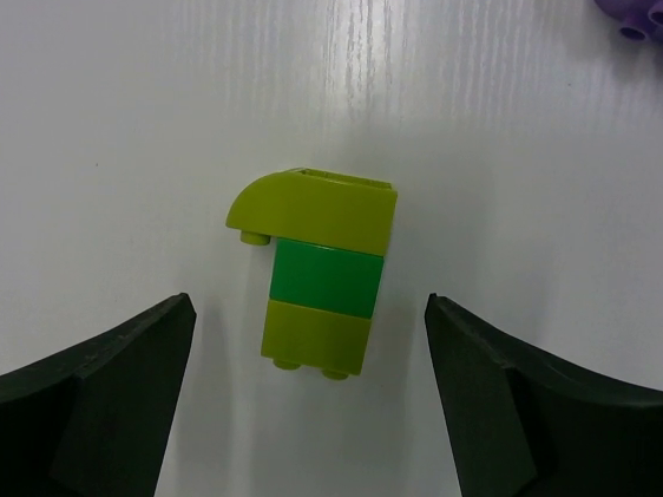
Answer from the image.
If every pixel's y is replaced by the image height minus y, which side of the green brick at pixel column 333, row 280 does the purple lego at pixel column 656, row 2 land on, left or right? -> right
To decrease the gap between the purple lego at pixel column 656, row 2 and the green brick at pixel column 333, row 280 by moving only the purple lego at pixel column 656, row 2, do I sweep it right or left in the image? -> left
